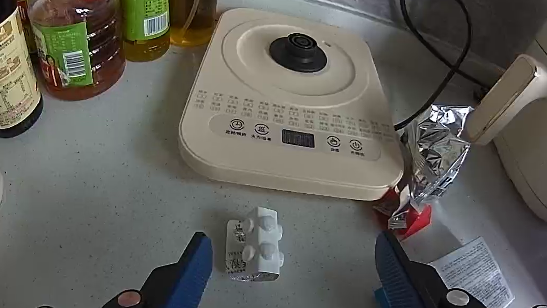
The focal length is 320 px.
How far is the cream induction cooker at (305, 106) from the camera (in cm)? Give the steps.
Physical size ≈ 17.0 cm
Edges: (191, 88), (392, 120)
Apparent size = √((392 − 191)² + (120 − 88)²) = 204 px
Distance from the camera = focal length × physical size / apparent size = 320 × 17.0 / 204 = 26.7 cm
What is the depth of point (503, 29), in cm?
34.6
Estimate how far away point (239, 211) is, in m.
0.214
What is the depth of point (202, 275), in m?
0.103
